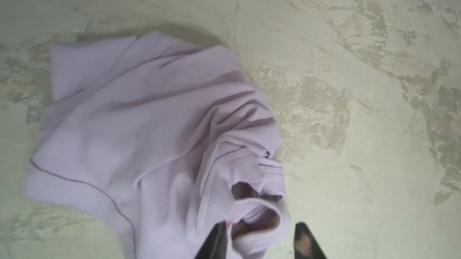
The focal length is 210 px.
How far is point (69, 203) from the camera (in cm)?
19.3
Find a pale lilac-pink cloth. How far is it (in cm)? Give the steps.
Position in the image: (160, 129)
Edge pixels: (29, 169), (276, 148)
Size in the image = √((276 - 29)² + (169 - 148)²) = 248 px
Real size ≈ 21.2 cm
Distance = focal length · real size / size in the image = 210 · 21.2 / 248 = 18.0 cm
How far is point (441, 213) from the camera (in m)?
0.288
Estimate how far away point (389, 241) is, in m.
0.264
